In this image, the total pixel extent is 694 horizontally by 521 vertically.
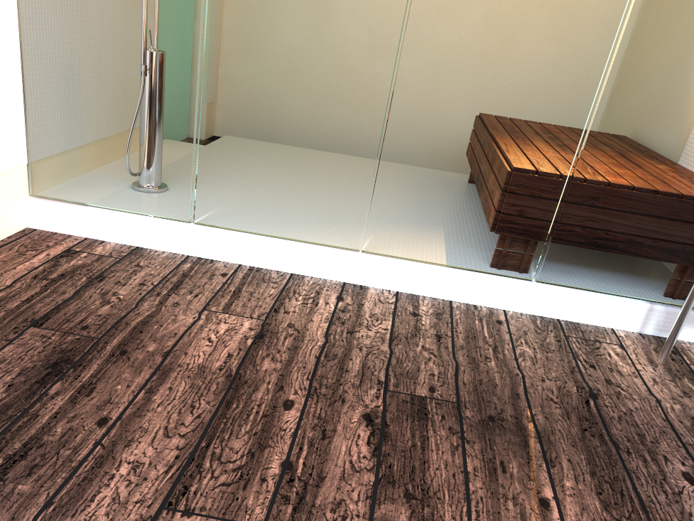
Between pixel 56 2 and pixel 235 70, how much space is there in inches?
26.3

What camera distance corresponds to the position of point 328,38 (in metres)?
2.19

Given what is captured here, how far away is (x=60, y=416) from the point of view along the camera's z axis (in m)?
1.49

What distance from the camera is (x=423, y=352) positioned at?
6.72ft

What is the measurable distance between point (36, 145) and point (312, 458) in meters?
1.74

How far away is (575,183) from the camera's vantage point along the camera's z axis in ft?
7.45

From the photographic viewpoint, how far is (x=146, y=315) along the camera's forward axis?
79.1 inches

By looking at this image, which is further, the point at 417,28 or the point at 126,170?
the point at 126,170

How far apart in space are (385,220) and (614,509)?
1289mm

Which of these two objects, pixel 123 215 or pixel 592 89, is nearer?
pixel 592 89

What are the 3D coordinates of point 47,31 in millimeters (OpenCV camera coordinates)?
(-1075, -820, 2291)

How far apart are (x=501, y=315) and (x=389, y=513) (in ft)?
4.01

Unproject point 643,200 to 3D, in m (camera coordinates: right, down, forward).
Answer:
(1.06, -0.21, 2.27)

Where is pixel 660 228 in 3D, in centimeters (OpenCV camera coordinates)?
(114, -12, 230)

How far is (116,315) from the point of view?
6.52 feet

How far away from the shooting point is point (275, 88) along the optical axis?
7.45 feet

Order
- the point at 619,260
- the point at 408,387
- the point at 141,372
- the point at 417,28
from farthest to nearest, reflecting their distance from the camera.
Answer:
the point at 619,260
the point at 417,28
the point at 408,387
the point at 141,372

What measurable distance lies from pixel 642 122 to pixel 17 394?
209cm

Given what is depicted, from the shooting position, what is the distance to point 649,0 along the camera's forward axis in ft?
6.69

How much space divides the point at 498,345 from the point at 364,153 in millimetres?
835

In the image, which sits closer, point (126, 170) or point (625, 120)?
point (625, 120)

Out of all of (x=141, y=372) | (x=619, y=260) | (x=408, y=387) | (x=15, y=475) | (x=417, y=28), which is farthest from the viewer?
(x=619, y=260)

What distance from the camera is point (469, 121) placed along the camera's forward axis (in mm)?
2235
